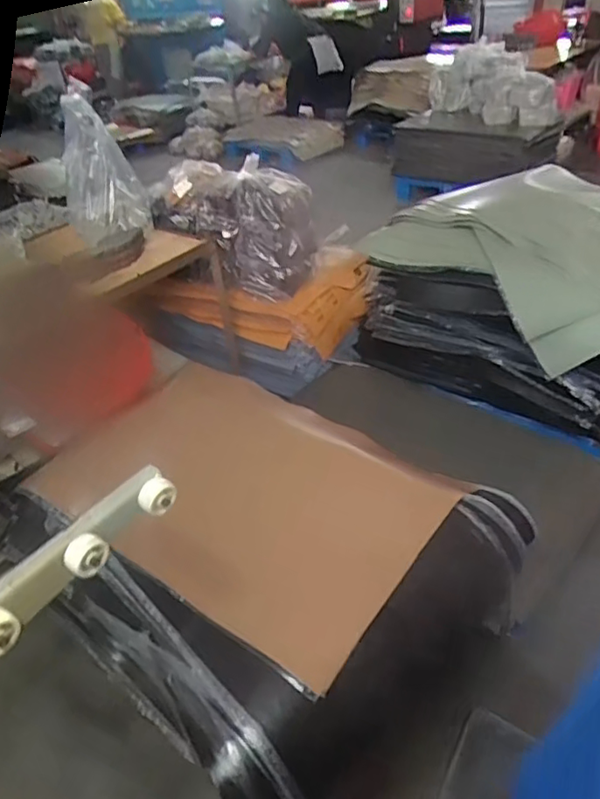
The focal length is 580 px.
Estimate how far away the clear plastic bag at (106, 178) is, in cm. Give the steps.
Endpoints: (76, 92), (115, 233)
True span ≈ 43.8 cm
Apparent span = √((115 - 76)² + (233 - 92)²) = 146 px
Distance = focal length · true span / apparent span = 580 · 43.8 / 146 = 174.0 cm
